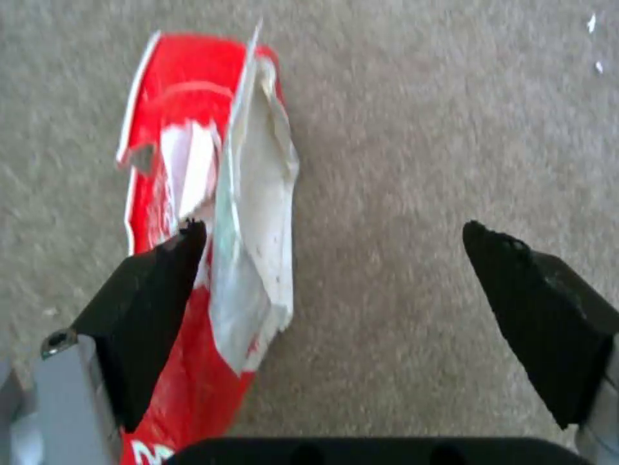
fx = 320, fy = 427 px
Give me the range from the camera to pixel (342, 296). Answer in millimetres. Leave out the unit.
170
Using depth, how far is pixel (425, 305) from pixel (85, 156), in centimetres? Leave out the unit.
19.2
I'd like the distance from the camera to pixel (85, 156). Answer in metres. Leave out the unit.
0.162
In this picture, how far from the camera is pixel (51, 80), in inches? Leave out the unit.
6.6
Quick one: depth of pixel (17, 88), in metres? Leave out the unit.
0.163
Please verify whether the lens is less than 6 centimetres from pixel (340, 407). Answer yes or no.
No.
